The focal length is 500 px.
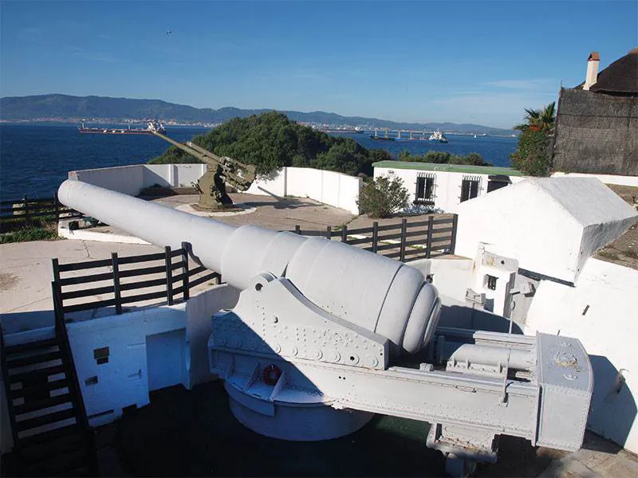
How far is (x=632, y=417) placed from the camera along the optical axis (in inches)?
262

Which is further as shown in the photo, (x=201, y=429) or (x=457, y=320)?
(x=457, y=320)

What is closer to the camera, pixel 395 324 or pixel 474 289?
pixel 395 324

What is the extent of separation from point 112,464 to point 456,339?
4610mm

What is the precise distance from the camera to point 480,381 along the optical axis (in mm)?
5500

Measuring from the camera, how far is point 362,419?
676 cm

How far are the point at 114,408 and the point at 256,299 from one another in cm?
272

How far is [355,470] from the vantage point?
5.94 meters

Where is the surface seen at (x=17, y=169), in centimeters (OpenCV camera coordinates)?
(-3612, -835, 5984)

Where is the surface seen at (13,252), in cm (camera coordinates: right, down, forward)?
(-670, 29, 1095)

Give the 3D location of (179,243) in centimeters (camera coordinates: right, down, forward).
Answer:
(-214, 7, 763)

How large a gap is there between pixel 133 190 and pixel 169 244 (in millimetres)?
11593

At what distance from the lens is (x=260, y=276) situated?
598cm

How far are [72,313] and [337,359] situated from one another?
3843mm

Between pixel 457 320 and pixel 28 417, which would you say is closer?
pixel 28 417

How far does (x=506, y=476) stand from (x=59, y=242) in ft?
35.0

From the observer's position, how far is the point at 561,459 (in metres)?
6.29

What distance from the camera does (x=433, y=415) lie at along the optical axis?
564cm

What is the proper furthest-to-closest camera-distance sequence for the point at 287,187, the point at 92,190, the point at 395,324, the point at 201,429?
the point at 287,187, the point at 92,190, the point at 201,429, the point at 395,324

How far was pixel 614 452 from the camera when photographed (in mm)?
6613

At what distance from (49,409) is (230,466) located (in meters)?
2.41

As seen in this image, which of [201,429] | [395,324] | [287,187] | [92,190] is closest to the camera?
[395,324]

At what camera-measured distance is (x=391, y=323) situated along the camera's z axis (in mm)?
5574
